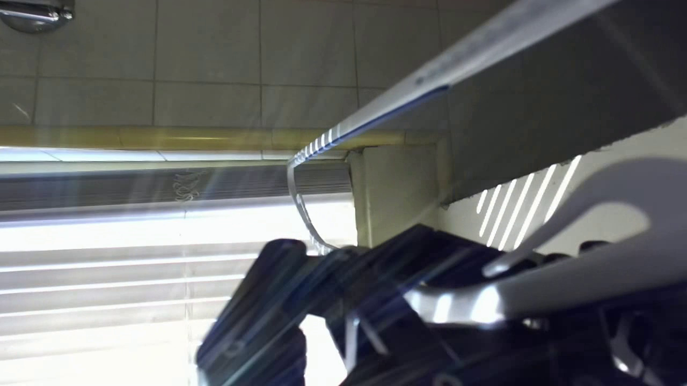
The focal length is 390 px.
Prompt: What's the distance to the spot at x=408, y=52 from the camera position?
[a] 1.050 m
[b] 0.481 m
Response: [b]

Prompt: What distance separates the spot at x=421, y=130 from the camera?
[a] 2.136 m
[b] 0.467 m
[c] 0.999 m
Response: [b]

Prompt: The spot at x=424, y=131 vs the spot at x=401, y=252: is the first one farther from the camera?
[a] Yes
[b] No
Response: [a]

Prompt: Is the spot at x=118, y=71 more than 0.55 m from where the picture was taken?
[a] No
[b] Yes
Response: [a]

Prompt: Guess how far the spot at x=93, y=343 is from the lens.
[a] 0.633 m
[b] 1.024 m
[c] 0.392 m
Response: [c]

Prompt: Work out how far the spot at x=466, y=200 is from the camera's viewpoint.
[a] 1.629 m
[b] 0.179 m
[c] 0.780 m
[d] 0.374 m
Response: [d]

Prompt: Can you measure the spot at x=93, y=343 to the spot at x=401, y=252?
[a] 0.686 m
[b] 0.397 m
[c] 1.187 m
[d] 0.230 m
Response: [b]

